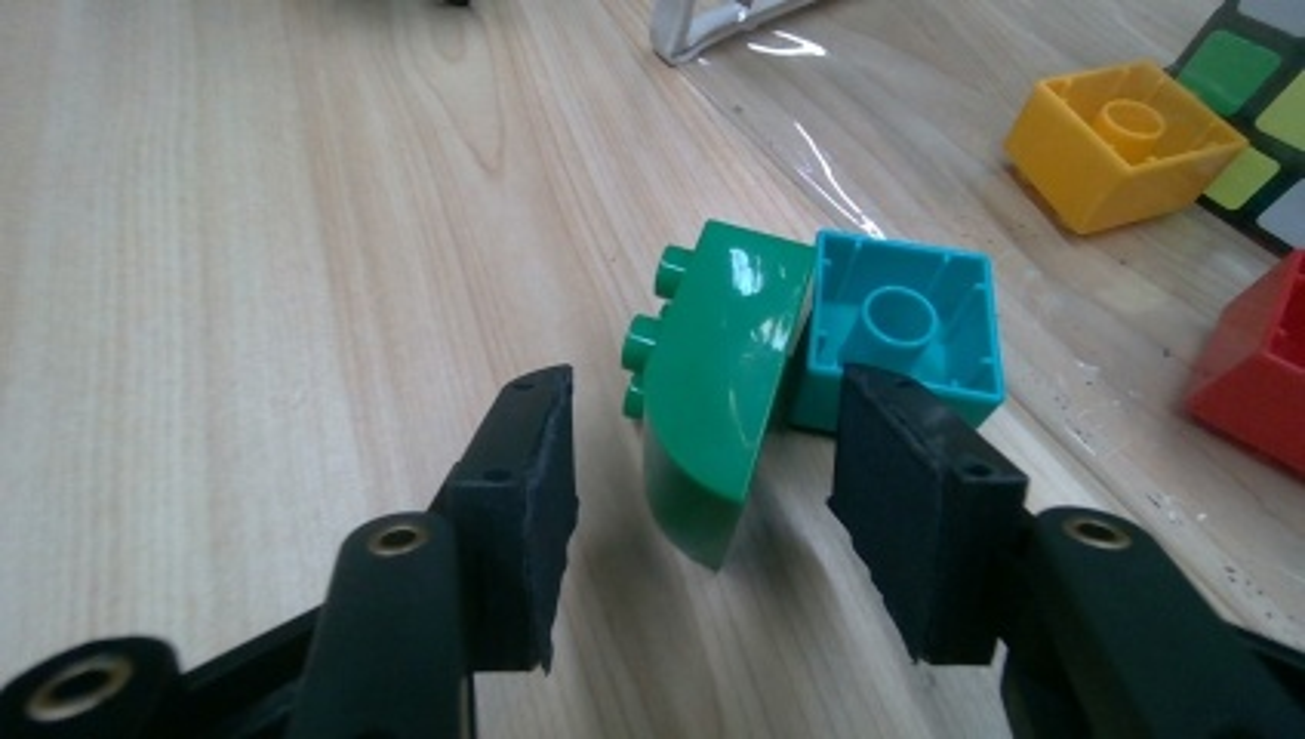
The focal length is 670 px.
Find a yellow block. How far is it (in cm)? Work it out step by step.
Location: (1124, 146)
Endpoints: (1044, 80), (1181, 208)
Span in the image = √((1181 − 1044)² + (208 − 80)²) = 187 px
Real span ≈ 4.3 cm
Depth = focal length × real span ÷ span in the image = 670 × 4.3 ÷ 187 = 15.4 cm
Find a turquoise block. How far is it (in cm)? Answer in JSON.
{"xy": [906, 318], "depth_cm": 11.9}
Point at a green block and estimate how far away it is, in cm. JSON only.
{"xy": [715, 383], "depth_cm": 9.8}
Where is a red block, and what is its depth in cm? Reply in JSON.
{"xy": [1254, 361], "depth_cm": 11.2}
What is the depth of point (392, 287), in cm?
14.5
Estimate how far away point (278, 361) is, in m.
0.135
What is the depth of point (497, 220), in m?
0.156
